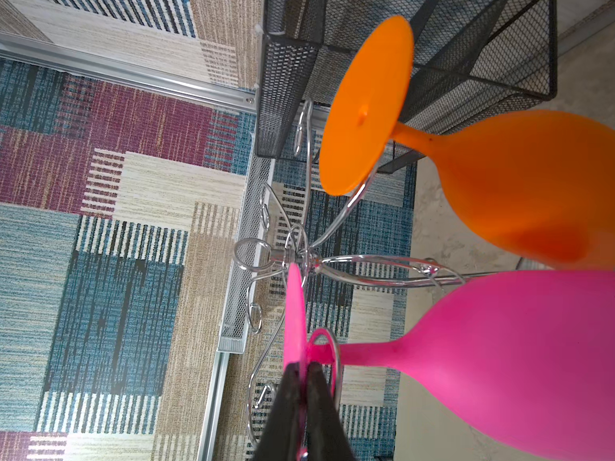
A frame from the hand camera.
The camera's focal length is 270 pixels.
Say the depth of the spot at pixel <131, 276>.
In this image, the depth of the spot at pixel <131, 276> is roughly 55.9 cm.
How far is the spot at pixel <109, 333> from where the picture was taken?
The spot at pixel <109, 333> has a depth from the camera of 54.4 cm.
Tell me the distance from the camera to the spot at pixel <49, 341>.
Along the camera's viewing axis, the spot at pixel <49, 341> is 52.0 cm out.
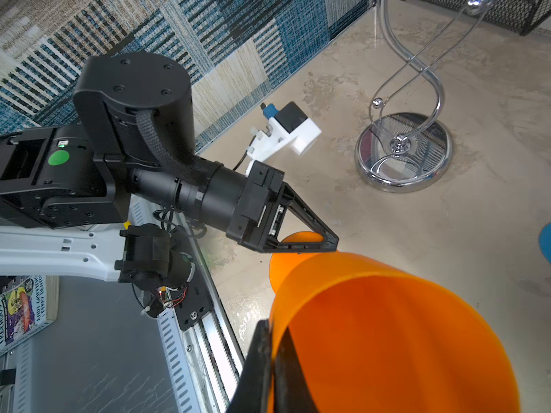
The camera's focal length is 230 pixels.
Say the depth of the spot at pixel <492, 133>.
In this image, the depth of the spot at pixel <492, 133> is roughly 37.5 cm.
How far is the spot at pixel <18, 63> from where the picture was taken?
The spot at pixel <18, 63> has a depth from the camera of 38.5 cm.
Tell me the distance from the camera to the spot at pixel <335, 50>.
Along the camera's viewing axis, the spot at pixel <335, 50> is 57.6 cm out.
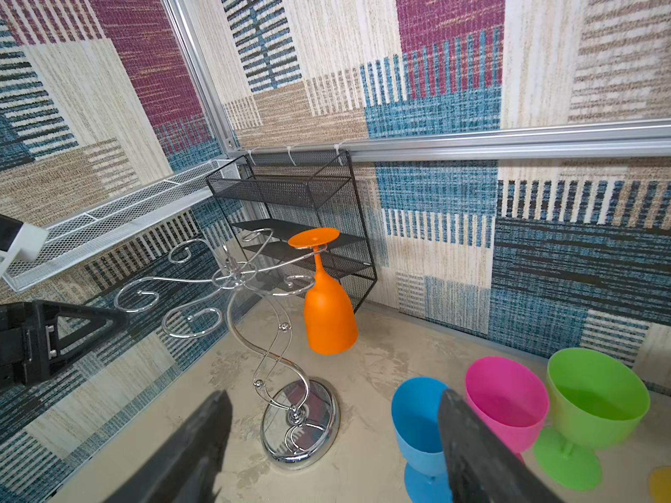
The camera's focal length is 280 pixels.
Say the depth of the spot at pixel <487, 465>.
In this image, the depth of the spot at pixel <487, 465> is roughly 6.7 cm.
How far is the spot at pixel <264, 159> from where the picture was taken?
The spot at pixel <264, 159> has a depth from the camera of 66.4 cm.
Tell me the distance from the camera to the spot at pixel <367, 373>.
Along the camera's viewing axis, the spot at pixel <367, 373> is 57.8 cm out.
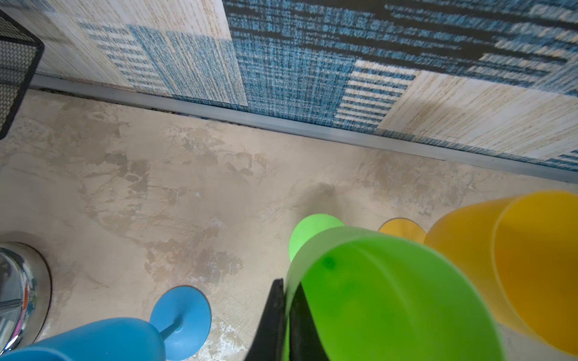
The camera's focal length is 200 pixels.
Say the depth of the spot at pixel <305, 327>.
In this image, the depth of the spot at pixel <305, 327> is roughly 6.6 cm.
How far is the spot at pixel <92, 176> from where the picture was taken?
The spot at pixel <92, 176> has a depth from the camera of 29.6 cm.
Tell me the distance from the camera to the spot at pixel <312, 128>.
Along the camera's viewing axis, the spot at pixel <312, 128> is 33.2 cm out.
